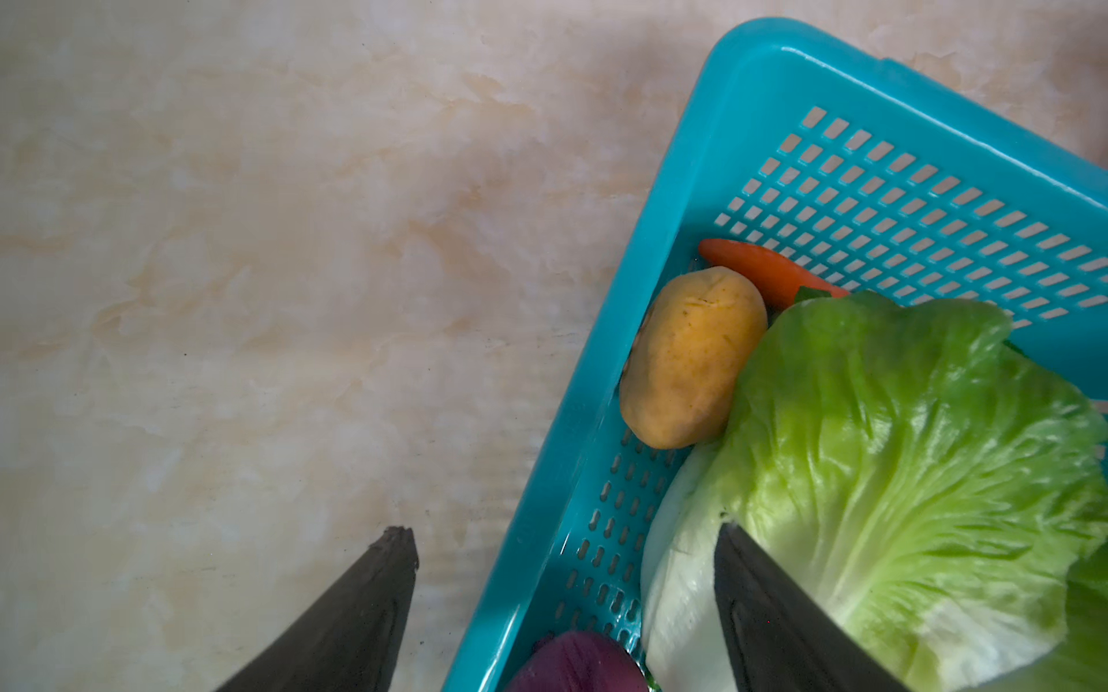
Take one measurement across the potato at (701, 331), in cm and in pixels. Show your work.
Real size ≈ 8.5 cm
Edge pixels: (653, 447), (728, 268)
Size in the image = √((728 − 653)² + (447 − 268)²) = 194 px
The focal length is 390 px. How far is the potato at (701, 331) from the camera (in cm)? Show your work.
Depth = focal length × real size ÷ size in the image = 390 × 8.5 ÷ 194 = 17.1 cm
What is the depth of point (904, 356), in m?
0.128
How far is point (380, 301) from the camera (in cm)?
21.9
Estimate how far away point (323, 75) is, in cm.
23.6
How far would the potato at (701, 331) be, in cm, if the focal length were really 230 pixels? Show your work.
Depth = focal length × real size ÷ size in the image = 230 × 8.5 ÷ 194 = 10.1 cm
